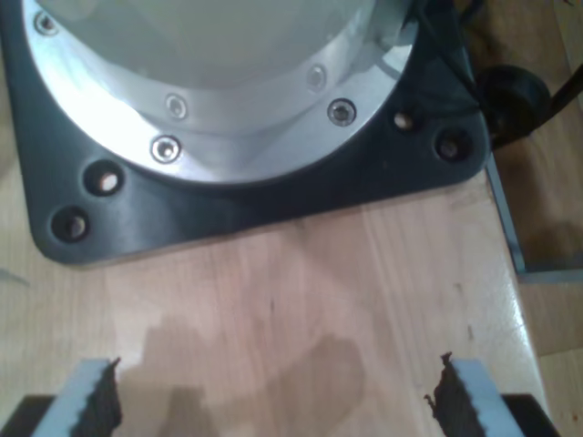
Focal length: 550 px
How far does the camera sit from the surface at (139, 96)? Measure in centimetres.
15.4 centimetres or so.
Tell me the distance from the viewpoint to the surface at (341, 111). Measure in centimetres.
Its depth is about 16.6 centimetres.
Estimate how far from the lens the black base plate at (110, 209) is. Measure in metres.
Around 0.173 metres.
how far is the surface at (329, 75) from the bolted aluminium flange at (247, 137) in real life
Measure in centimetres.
~3.0 centimetres
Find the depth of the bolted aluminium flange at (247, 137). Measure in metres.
Depth: 0.164 metres.
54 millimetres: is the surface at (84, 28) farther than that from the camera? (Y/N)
Y.
